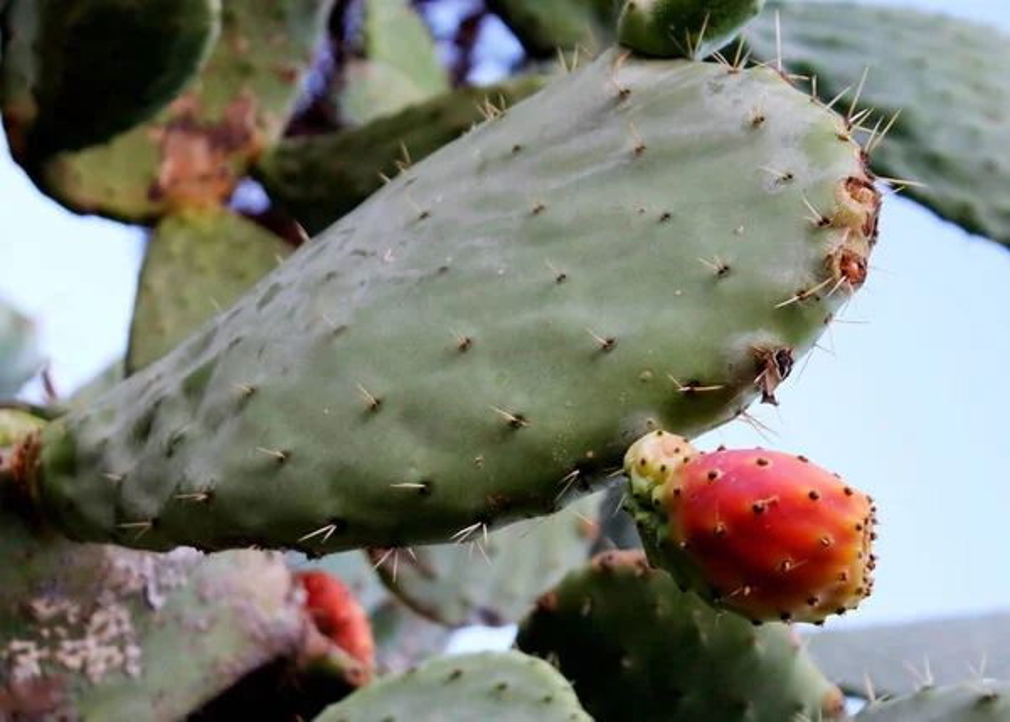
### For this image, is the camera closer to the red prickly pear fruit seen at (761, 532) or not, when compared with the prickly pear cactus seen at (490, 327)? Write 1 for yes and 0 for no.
1

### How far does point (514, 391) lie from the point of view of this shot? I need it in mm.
About 617 millimeters.

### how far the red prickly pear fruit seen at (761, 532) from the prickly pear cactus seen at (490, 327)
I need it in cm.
Best guess: 13.3 centimeters.

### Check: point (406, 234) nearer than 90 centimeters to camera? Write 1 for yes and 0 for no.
1

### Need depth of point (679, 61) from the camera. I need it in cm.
I'd estimate 69.6 centimeters.

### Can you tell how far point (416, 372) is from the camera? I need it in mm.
Its depth is about 641 millimeters.

